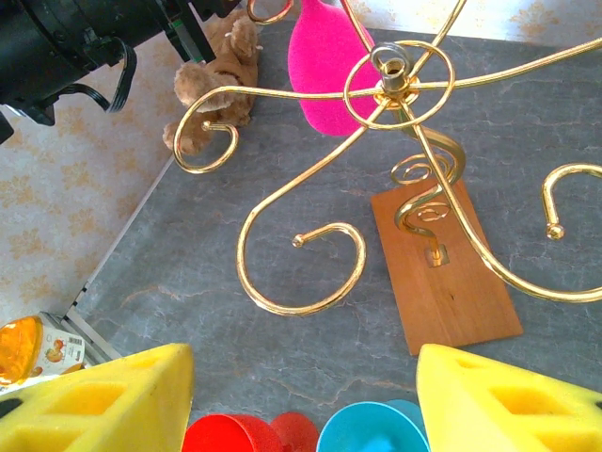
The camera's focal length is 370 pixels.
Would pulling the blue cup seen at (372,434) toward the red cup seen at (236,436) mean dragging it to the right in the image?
No
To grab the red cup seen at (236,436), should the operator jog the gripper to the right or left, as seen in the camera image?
Left
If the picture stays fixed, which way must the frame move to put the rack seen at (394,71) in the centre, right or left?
Right
